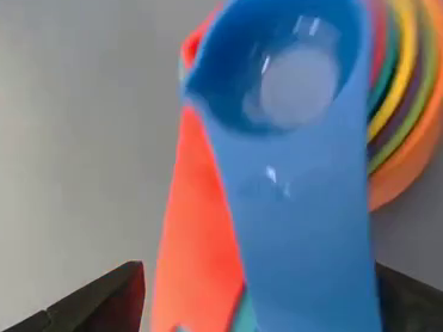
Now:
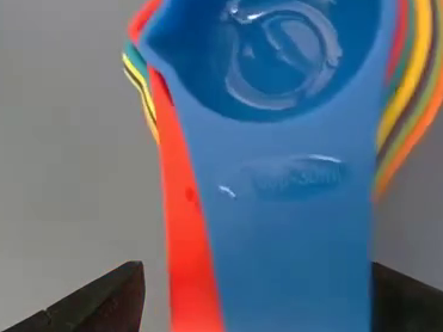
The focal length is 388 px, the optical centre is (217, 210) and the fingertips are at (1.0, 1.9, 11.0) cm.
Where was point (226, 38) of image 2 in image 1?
[252, 72]
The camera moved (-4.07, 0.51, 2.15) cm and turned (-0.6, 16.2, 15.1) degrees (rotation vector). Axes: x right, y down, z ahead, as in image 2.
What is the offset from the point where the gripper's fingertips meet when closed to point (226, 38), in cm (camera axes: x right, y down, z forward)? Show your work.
In image 1: (252, 72)
Lens distortion: small
Corrected for the turn = (252, 72) rotated by (0.6, -16.2, -15.1) degrees = (103, 74)
Parallax in x = 103 - 226 = -123 px
Pixels from centre = 103 - 217 = -114 px
Depth = (focal length * move right - pixels from centre * move ahead) / parallax = (388 * (-4.07) - (-114) * 2.15) / (-123) = (-1579.16 - (-245.1)) / (-123) = -1334.06 / (-123) = 10.8 cm
Right of the camera = (x - centre x) * depth / focal length = (226 - 217) * 10.8 / 388 = 0.3 cm
Down from the camera = (y - centre y) * depth / focal length = (38 - 210) * 10.8 / 388 = -4.8 cm
From the fingertips = (right, down, depth) - fingertips = (0.3, -4.8, 10.8) - (1.0, 1.9, 11.0) = (-0.7, -6.7, -0.2) cm
Between the fingers? no
